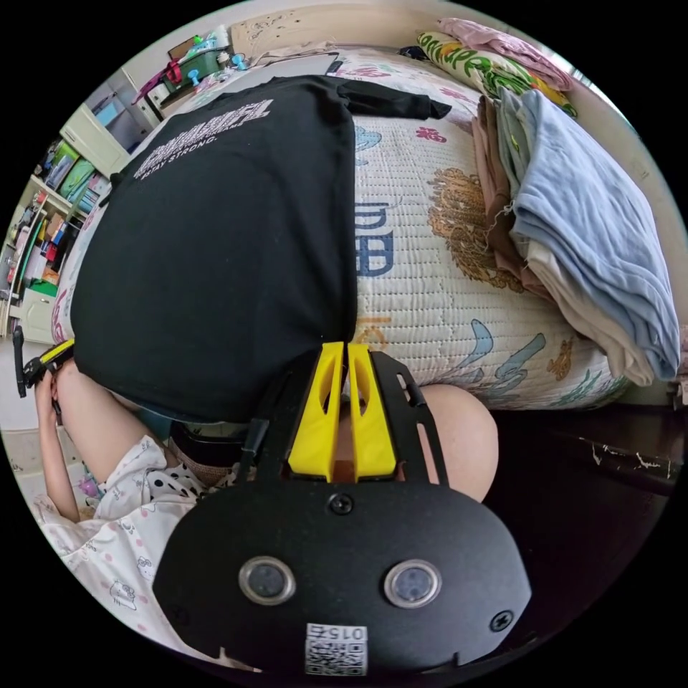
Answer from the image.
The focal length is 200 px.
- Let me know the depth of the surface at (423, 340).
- It's roughly 172 mm from the lens.
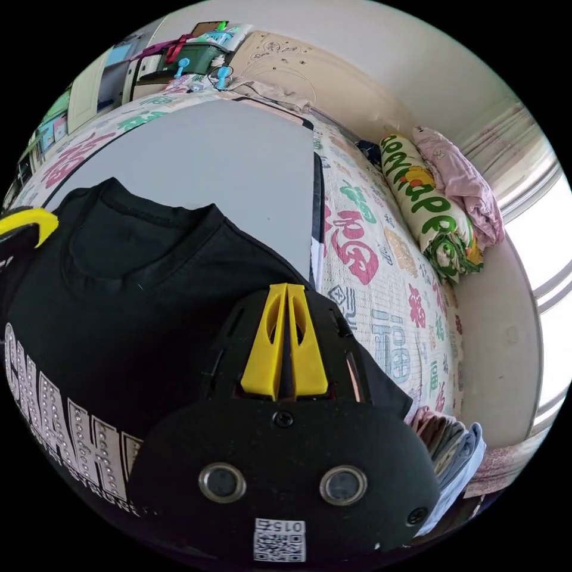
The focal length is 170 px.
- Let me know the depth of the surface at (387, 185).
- It's roughly 823 mm from the lens.
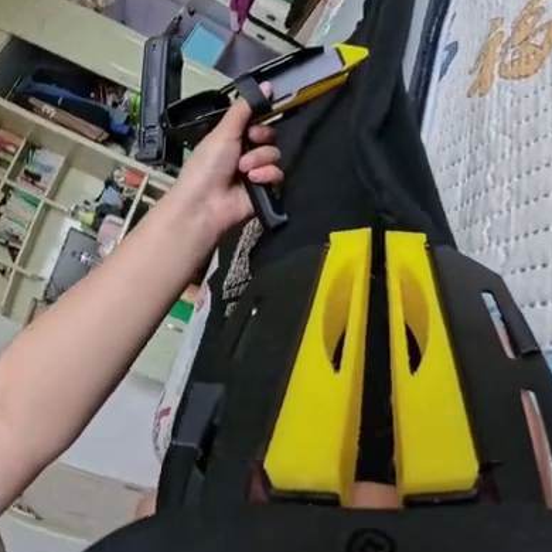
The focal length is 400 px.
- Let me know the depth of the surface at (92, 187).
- It's roughly 2919 mm from the lens.
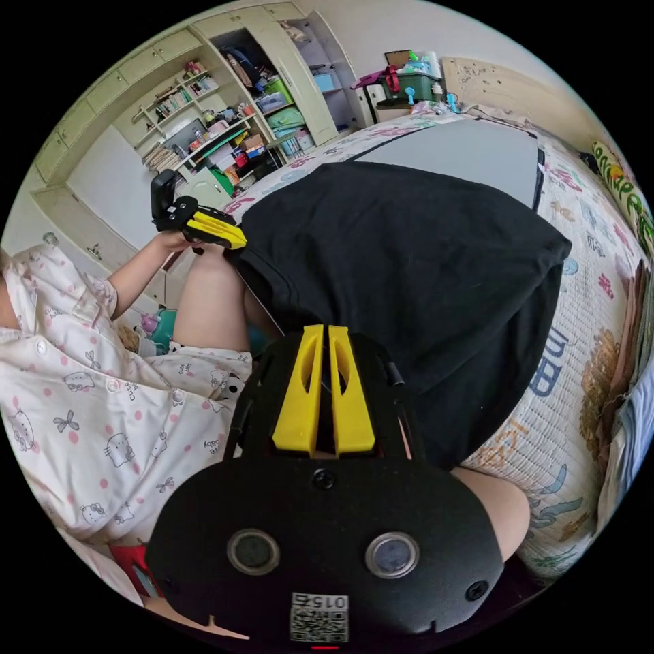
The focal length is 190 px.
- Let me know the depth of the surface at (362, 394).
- It's roughly 75 mm from the lens.
